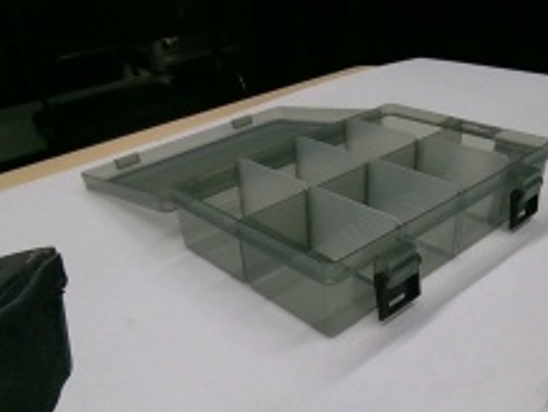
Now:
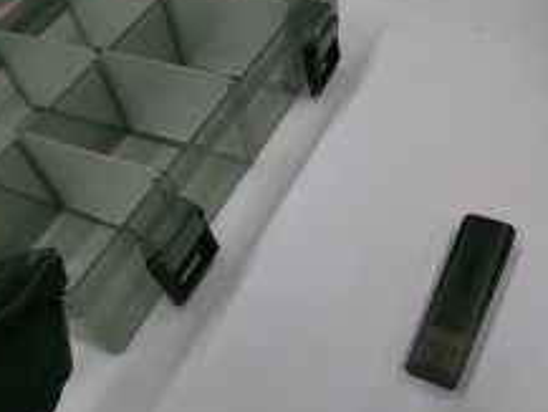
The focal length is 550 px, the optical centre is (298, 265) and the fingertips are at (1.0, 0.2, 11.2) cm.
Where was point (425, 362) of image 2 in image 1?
out of view
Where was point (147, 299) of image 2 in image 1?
[359, 312]
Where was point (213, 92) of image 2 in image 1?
[445, 193]
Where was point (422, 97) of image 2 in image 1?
out of view
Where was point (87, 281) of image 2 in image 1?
[341, 264]
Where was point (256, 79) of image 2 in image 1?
[477, 195]
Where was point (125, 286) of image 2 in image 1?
[347, 298]
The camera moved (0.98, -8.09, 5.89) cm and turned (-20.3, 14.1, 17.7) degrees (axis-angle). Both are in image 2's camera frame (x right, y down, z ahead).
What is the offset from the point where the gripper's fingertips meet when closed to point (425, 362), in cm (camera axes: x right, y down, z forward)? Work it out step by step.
Same point in image 1: out of view, so can't triangulate
Depth by eye ≈ 16.5 cm
Right of the camera = (x - centre x) * depth / focal length = (425 - 298) * 16.5 / 550 = 3.8 cm
Down from the camera = (y - centre y) * depth / focal length = (362 - 265) * 16.5 / 550 = 2.9 cm
Offset = (right, down, depth) - fingertips = (3.8, 2.9, 16.5) - (1.0, 0.2, 11.2) = (2.8, 2.7, 5.3) cm
If I closed now, would that point be between the fingertips? no
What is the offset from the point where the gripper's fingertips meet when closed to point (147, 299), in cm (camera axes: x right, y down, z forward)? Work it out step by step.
Same point in image 1: (359, 312)
Lens distortion: small
Corrected for the turn = (359, 312) rotated by (20.3, -14.1, -17.7) degrees = (204, 115)
Parallax in y = 115 - 299 = -184 px
Pixels from centre = 115 - 265 = -150 px
Depth = (focal length * move down - pixels from centre * move ahead) / parallax = (550 * (-8.09) - (-150) * 5.89) / (-184) = (-4449.5 - (-883.5)) / (-184) = -3566 / (-184) = 19.4 cm
Right of the camera = (x - centre x) * depth / focal length = (147 - 298) * 19.4 / 550 = -5.3 cm
Down from the camera = (y - centre y) * depth / focal length = (299 - 265) * 19.4 / 550 = 1.2 cm
Offset = (right, down, depth) - fingertips = (-5.3, 1.2, 19.4) - (1.0, 0.2, 11.2) = (-6.3, 1.0, 8.2) cm
If I closed now, would that point be between the fingertips? no
